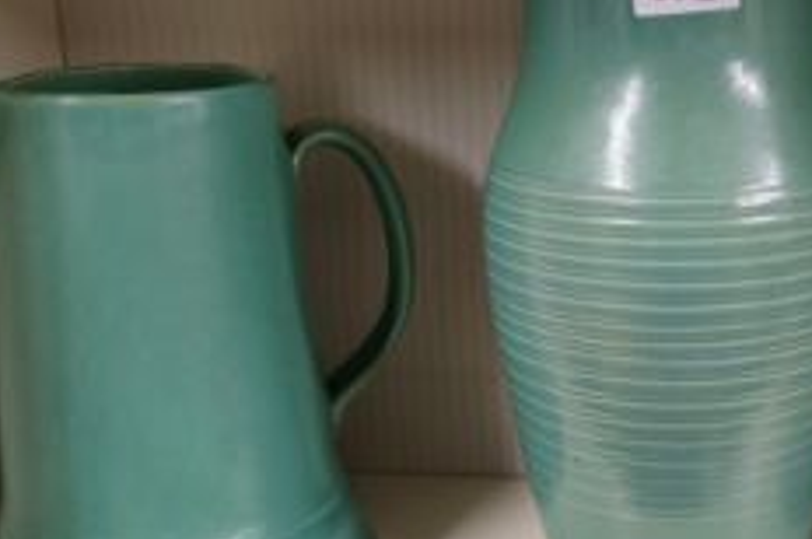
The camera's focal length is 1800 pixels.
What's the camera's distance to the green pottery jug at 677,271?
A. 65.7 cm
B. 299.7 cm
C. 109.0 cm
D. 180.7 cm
A. 65.7 cm

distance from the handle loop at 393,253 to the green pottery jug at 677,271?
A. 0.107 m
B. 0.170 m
B. 0.170 m

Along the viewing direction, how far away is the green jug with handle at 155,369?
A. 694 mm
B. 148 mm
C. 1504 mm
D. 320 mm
A. 694 mm

